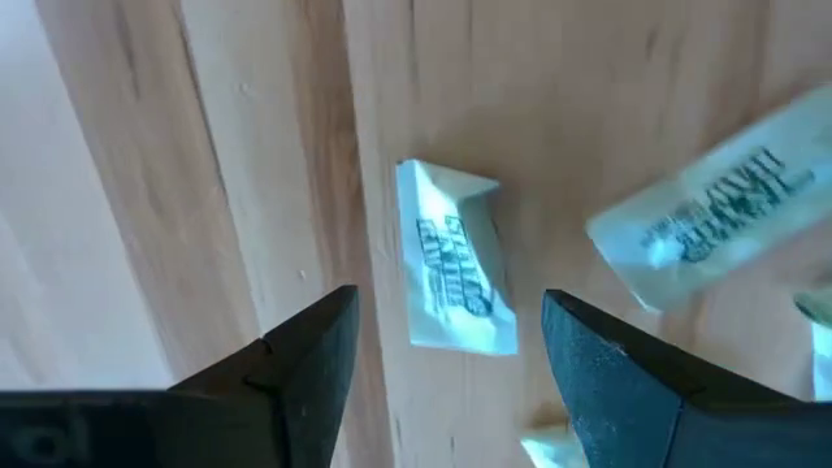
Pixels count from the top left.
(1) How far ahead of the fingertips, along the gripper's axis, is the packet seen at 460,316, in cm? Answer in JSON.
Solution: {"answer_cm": 1.1}
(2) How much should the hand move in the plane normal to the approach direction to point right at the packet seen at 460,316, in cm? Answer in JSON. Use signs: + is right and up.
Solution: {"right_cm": 0.2, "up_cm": -0.8}
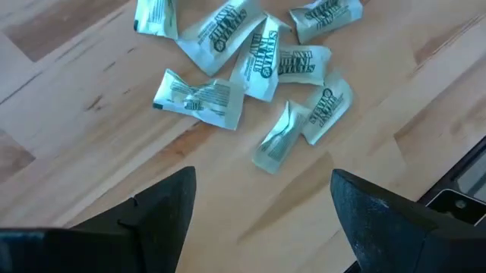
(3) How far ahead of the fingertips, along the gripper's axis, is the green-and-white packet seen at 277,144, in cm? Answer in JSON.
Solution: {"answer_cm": 9.1}
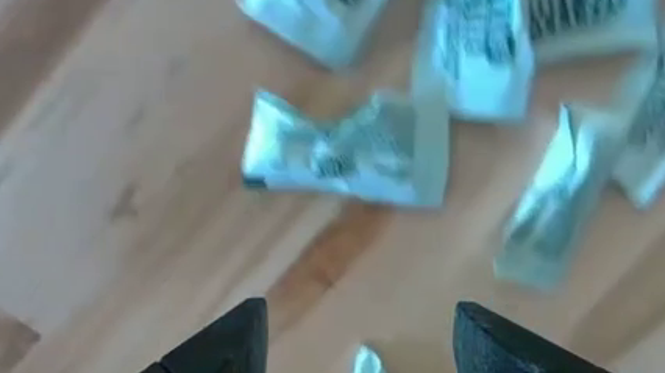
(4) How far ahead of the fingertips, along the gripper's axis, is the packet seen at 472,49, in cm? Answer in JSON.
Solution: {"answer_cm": 6.1}
